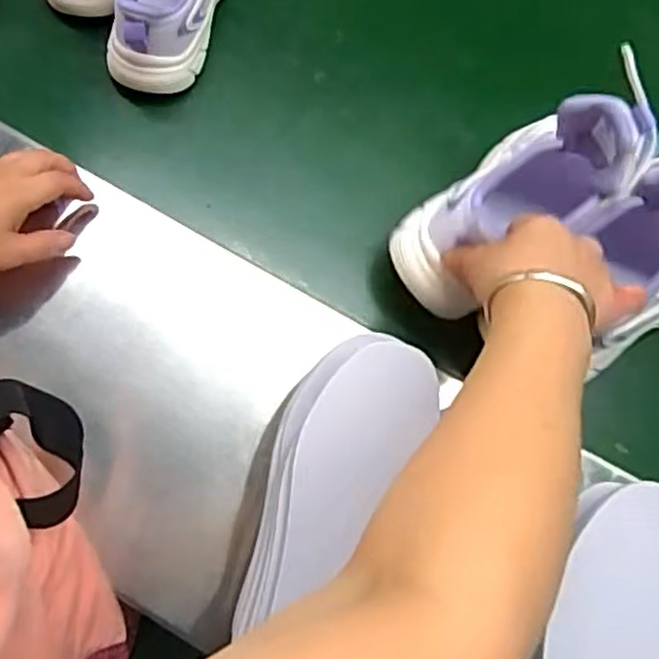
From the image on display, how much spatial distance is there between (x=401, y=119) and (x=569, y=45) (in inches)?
8.49

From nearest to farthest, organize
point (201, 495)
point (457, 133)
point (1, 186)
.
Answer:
point (1, 186) → point (201, 495) → point (457, 133)

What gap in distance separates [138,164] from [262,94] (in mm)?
121

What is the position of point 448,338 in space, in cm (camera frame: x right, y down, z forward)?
(8.5, 0.4, 56.3)

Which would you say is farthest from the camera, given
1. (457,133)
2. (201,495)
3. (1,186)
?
(457,133)

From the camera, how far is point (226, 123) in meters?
0.58

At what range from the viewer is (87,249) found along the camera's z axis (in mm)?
520

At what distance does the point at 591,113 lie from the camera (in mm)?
498

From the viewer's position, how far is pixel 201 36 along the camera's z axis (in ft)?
1.82

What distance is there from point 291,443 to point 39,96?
1.230ft

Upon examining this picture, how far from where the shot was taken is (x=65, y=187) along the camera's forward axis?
0.48m

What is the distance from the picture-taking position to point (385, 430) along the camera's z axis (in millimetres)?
444

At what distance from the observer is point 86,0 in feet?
1.78

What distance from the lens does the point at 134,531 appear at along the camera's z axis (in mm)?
490

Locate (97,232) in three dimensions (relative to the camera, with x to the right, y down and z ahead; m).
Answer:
(-0.176, -0.073, 0.522)

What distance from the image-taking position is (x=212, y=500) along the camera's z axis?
1.648 ft

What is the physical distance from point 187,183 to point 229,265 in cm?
10.1

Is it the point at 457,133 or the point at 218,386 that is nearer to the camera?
the point at 218,386

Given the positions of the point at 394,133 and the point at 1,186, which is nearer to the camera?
the point at 1,186

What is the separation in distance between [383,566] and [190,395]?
10.72 inches

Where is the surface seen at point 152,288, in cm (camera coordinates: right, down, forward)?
(-13.4, -3.1, 52.7)

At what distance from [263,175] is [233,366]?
16.8cm
